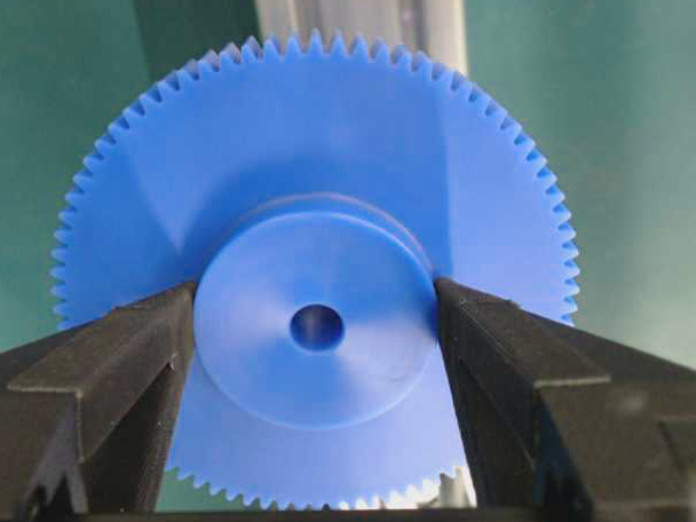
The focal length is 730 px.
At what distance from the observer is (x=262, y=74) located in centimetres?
14.5

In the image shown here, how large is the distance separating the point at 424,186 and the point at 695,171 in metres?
0.149

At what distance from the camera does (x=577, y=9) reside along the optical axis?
238mm

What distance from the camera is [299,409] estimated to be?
6.29 inches

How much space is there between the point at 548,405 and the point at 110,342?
6.8cm

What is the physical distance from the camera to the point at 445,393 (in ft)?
0.524

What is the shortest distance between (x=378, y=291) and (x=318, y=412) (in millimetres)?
33

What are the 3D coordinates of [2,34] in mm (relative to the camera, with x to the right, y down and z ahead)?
(-119, -78, 248)

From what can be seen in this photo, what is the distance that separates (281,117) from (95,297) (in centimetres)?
6.0

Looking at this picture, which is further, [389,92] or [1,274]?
[1,274]

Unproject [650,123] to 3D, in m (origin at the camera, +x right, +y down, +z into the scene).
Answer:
(0.104, -0.047, 0.251)

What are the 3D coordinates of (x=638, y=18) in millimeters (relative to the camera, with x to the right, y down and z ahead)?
(95, -79, 238)

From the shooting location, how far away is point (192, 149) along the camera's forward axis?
150 mm

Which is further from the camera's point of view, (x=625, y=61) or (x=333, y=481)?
(x=625, y=61)

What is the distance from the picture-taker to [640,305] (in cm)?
27.8

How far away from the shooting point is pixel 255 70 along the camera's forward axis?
0.476 feet

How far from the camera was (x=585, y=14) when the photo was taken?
23.9cm

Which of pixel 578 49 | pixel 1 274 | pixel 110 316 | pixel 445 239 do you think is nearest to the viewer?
pixel 110 316

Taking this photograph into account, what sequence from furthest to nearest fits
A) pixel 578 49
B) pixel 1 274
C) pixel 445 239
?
pixel 1 274 > pixel 578 49 > pixel 445 239

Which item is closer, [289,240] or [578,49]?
[289,240]

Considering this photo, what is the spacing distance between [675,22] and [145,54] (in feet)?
0.581

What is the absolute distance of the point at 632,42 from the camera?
24.1 cm

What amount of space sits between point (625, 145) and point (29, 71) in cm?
21.0
